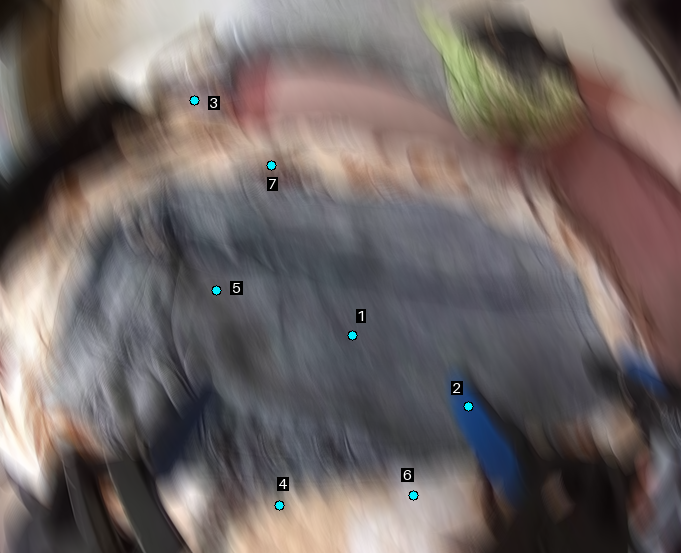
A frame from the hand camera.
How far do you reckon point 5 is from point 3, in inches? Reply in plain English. A string stretched from point 5 to point 3 would measure 24.1 inches.
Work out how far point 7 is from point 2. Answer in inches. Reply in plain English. Between point 7 and point 2, the distance is 16.8 inches.
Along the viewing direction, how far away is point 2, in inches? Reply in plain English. The camera depth at point 2 is 3.5 inches.
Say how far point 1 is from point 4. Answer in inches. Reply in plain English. The estimated distance from point 4 to point 1 is 5.3 inches.
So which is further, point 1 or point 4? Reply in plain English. In this photo, of point 1 and point 4, the more distant one is point 1.
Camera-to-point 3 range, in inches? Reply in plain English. The camera sees point 3 at a depth of 20.5 inches.
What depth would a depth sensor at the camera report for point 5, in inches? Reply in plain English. The distance between the lens and point 5 is 8.3 inches.
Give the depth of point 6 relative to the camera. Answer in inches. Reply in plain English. Measured from the camera, point 6 is 5.4 inches away.
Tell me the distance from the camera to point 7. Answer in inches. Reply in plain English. From where the picture was taken, point 7 is about 16.2 inches away.
